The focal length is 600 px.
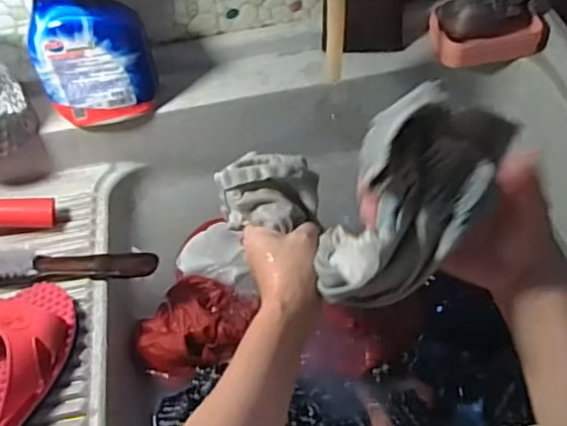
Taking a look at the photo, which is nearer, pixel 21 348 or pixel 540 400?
pixel 540 400

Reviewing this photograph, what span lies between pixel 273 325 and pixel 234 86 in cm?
36.4

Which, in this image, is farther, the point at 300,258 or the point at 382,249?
the point at 300,258

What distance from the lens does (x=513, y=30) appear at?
74.2 cm

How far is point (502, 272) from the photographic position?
17.85 inches

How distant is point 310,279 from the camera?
0.51 metres

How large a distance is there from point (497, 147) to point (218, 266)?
0.42 metres

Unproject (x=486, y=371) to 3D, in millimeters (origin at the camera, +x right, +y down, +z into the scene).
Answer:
(216, 168, 639)

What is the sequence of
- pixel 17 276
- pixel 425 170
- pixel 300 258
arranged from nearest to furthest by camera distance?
pixel 425 170
pixel 300 258
pixel 17 276

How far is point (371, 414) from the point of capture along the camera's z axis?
62.7 centimetres

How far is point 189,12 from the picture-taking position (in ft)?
2.40

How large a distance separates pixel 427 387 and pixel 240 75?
44.2cm

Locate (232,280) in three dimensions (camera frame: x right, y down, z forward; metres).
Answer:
(-0.063, 0.083, 0.730)

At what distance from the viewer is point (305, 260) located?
515 mm

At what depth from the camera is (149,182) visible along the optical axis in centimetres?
80.7

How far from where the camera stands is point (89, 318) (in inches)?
24.35

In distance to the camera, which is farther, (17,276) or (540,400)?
(17,276)

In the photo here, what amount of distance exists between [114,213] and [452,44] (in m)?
0.47

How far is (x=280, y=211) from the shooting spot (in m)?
0.56

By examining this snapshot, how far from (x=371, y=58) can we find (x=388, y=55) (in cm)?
2.2

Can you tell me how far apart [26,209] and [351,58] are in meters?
0.45

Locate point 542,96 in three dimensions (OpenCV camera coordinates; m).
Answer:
(0.316, -0.142, 0.734)

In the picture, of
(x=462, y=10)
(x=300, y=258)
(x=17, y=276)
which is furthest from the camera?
(x=462, y=10)
